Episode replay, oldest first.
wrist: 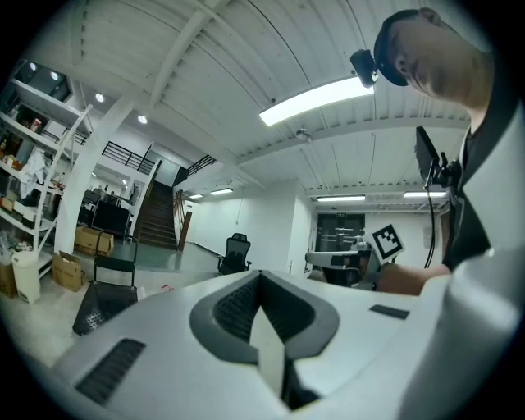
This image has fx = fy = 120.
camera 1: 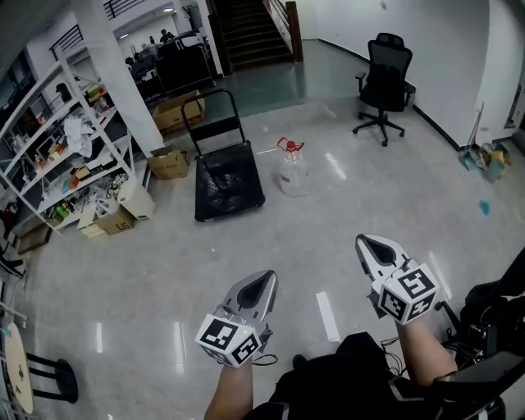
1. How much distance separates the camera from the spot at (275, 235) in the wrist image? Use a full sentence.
By my estimate, the spot at (275, 235) in the wrist image is 3.02 meters from the camera.
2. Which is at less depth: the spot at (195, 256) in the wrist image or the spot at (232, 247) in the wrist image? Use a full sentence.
Comparing the spot at (195, 256) in the wrist image and the spot at (232, 247) in the wrist image, the smaller distance from the camera belongs to the spot at (232, 247) in the wrist image.
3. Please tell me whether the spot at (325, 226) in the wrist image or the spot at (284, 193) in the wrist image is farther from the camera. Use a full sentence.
Of the spot at (325, 226) in the wrist image and the spot at (284, 193) in the wrist image, the one farther from the camera is the spot at (325, 226) in the wrist image.
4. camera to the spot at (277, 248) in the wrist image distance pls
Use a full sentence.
Looking through the camera, the spot at (277, 248) in the wrist image is about 2.87 meters away.
